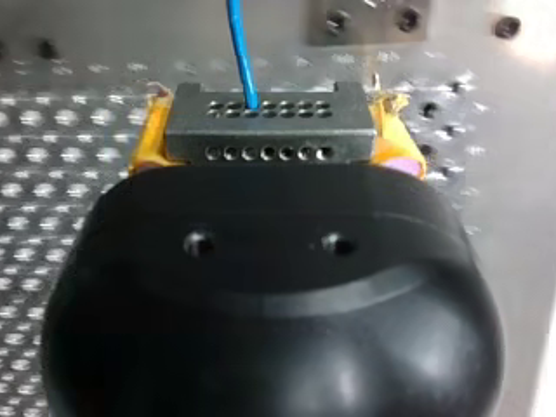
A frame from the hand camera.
Looking at this photo, what's the depth of the spot at pixel (237,259)?

about 73 mm

camera to the connector near (270,122) distance pls

about 124 mm

What is the distance between the camera and the spot at pixel (0,106)?

about 271 mm

From the camera's point of view, is the spot at pixel (7,139) more than 100 mm away?

yes

Taking 100 mm as the threshold, is the spot at pixel (308,231) beyond it from the camera?

no

